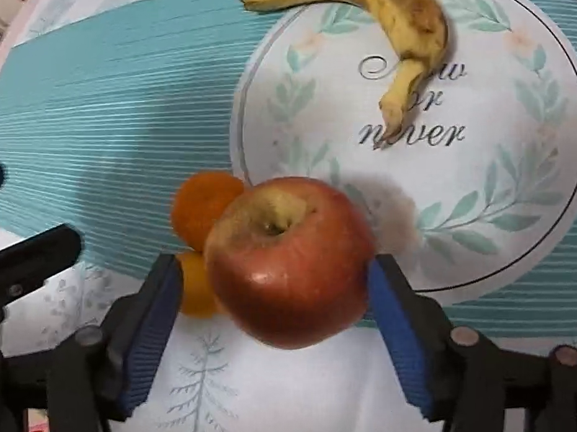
<question>Drawing a vertical line through the yellow fruit at (199, 302), how many of the red apple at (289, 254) and the yellow fruit at (199, 302) lie strictly to its left in the picture: none or one?
(A) none
(B) one</question>
<answer>(A)</answer>
<question>Suppose this picture is shown in an ordinary, unmirrored preview. Does the yellow fruit at (199, 302) appear on the left or right side of the red apple?
(A) left
(B) right</question>
<answer>(A)</answer>
